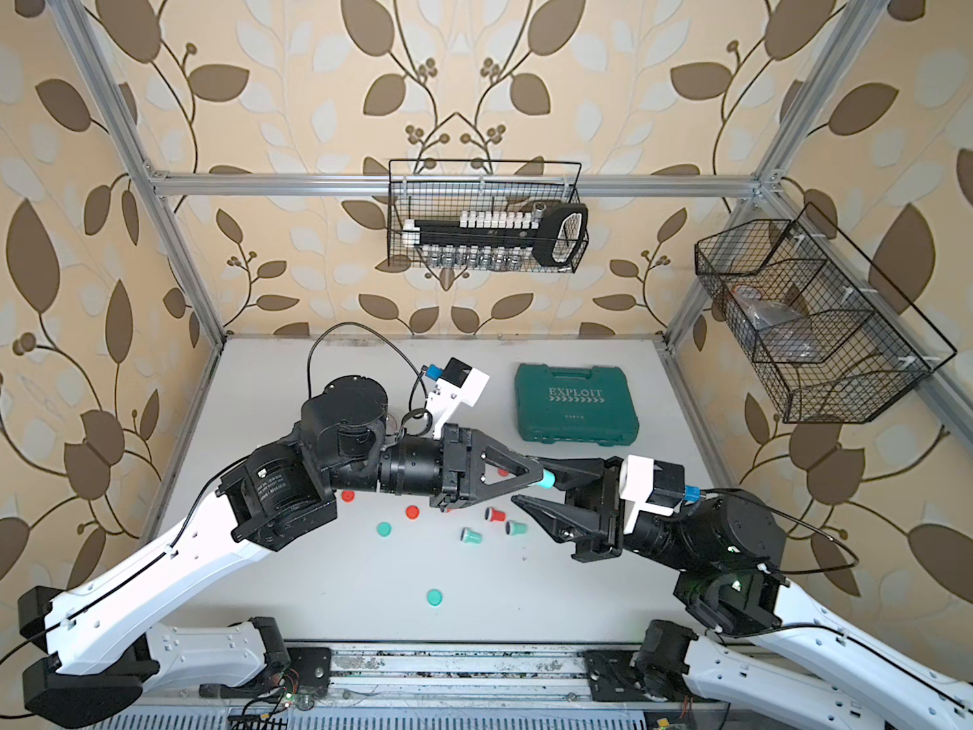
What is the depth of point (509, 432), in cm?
104.6
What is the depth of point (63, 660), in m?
0.379
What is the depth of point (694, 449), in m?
1.028
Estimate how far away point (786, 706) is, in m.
0.548
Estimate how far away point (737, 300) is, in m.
0.756
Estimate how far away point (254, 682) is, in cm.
64.4
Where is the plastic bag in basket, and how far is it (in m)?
(782, 329), 0.707 m
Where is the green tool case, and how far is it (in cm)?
(595, 405), 103.8 cm
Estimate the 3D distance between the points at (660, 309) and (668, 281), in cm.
9.0
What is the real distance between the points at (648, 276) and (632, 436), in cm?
39.4
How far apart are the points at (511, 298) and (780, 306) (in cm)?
52.9
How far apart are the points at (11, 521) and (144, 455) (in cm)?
30.9
